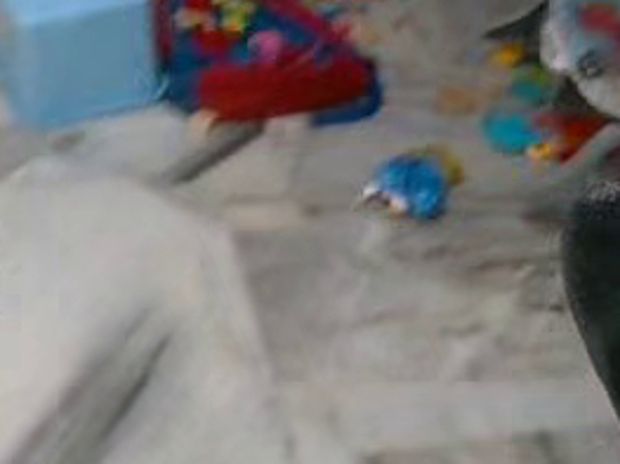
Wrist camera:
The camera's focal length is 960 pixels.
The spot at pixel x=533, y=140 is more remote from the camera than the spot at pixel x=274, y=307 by 0.29 m.
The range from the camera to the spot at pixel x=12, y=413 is 0.98 m.
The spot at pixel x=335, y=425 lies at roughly 1.03 m from the camera.
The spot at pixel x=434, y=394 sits 1.07 m from the camera.
